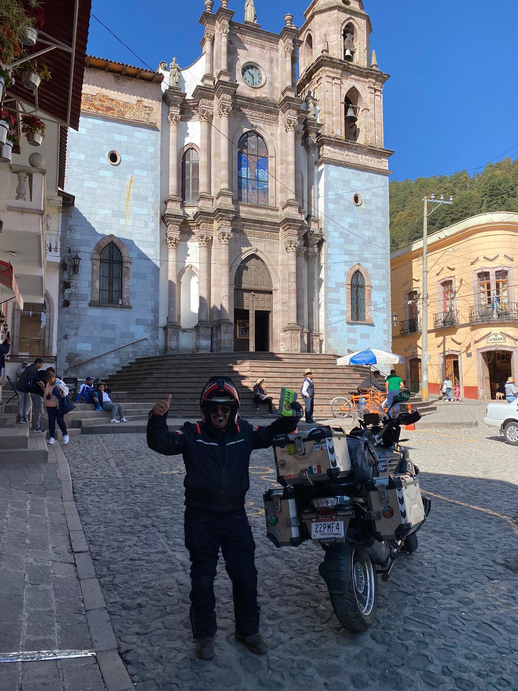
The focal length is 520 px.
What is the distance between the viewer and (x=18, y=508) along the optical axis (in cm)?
573

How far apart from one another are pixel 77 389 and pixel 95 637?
1849 cm

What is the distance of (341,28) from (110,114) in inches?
568

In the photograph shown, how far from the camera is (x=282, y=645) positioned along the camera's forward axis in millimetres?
3162

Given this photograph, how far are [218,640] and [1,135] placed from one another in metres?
5.90

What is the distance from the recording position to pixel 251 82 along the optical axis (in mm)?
26828

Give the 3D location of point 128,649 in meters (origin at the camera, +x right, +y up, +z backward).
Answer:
(-0.78, -1.82, -3.10)

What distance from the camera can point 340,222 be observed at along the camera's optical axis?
27.9 meters

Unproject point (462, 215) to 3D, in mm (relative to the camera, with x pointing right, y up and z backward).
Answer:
(19488, 12446, -49625)

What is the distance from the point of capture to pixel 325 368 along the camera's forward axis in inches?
881

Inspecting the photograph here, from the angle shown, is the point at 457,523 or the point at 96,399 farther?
the point at 96,399

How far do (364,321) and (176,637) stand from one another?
25505mm

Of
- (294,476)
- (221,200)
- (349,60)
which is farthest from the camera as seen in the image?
(349,60)

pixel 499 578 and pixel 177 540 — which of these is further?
pixel 177 540

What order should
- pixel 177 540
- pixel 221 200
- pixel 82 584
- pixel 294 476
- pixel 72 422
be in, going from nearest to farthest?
pixel 294 476
pixel 82 584
pixel 177 540
pixel 72 422
pixel 221 200

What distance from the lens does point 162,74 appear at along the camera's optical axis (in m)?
25.2

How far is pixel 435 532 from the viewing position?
5414mm

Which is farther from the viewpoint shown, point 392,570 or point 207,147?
point 207,147

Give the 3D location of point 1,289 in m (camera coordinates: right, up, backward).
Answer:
(-5.84, 1.28, -11.75)

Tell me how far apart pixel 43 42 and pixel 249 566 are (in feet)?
22.9

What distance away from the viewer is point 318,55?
28812 millimetres

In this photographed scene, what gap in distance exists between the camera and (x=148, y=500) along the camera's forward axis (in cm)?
665

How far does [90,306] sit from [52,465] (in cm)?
1528
